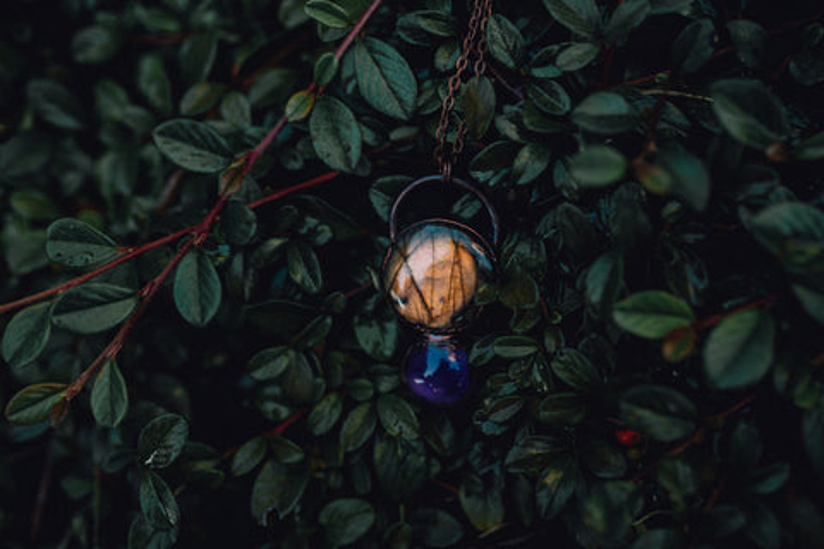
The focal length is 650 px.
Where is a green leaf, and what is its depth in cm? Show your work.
Position in the image: (385, 79)
Edge pixels: (363, 40), (407, 119)
Apparent size = sqrt((407 - 363)**2 + (119 - 40)**2) = 90 px
Actual size ~ 2.1 cm
Distance = focal length * actual size / apparent size = 650 * 2.1 / 90 = 15.2 cm
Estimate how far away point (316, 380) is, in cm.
17.0
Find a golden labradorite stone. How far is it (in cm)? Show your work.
Position in the image: (436, 273)
Edge pixels: (407, 319), (464, 229)
Apparent size = sqrt((464 - 407)**2 + (319 - 229)**2) = 107 px
Actual size ~ 2.4 cm
Distance = focal length * actual size / apparent size = 650 * 2.4 / 107 = 14.6 cm
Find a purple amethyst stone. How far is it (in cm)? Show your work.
Position in the image: (436, 371)
Edge pixels: (414, 345), (460, 397)
Apparent size = sqrt((460 - 414)**2 + (397 - 345)**2) = 69 px
Actual size ~ 1.6 cm
Distance = focal length * actual size / apparent size = 650 * 1.6 / 69 = 15.1 cm
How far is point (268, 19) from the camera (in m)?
0.21
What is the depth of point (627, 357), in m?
0.15
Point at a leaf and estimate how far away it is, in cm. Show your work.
Position in the image: (93, 307)
Edge pixels: (52, 314), (136, 299)
Apparent size = sqrt((136 - 52)**2 + (314 - 299)**2) = 85 px
Actual size ~ 2.0 cm
Distance = focal length * actual size / apparent size = 650 * 2.0 / 85 = 15.3 cm
